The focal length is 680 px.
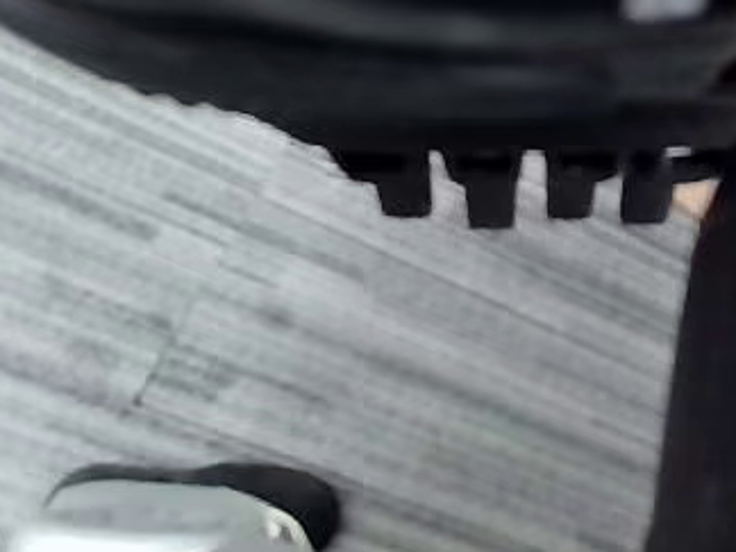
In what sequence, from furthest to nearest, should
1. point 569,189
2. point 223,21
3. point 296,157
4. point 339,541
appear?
point 296,157
point 339,541
point 569,189
point 223,21

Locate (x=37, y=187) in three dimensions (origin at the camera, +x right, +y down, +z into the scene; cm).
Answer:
(-23.7, -6.6, 58.0)

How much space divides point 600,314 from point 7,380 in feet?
1.524

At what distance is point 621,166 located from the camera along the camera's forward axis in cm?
9.7

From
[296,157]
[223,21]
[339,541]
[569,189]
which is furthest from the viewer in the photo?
[296,157]

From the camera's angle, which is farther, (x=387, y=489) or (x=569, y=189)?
(x=387, y=489)

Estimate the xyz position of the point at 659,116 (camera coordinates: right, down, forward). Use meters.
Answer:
(0.030, -0.017, 0.066)

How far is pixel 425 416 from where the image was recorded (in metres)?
0.579

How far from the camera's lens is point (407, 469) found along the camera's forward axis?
569mm

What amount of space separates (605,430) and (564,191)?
21.30 inches

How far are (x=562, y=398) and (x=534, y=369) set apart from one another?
0.037 m

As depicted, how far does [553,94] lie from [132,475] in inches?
21.33

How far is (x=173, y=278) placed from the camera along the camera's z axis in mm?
583

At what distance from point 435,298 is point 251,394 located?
0.165 metres

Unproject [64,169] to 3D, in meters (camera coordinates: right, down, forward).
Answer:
(-0.221, -0.081, 0.586)

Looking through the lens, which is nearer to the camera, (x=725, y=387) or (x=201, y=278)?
(x=725, y=387)

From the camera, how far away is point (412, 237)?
2.001 ft

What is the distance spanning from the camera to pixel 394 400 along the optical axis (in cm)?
57.9

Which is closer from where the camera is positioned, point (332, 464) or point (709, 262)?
point (709, 262)

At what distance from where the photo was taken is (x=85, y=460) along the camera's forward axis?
543 mm

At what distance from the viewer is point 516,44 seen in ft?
0.174

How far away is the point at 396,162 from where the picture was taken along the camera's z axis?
10.2cm

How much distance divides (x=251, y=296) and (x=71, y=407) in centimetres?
14.0
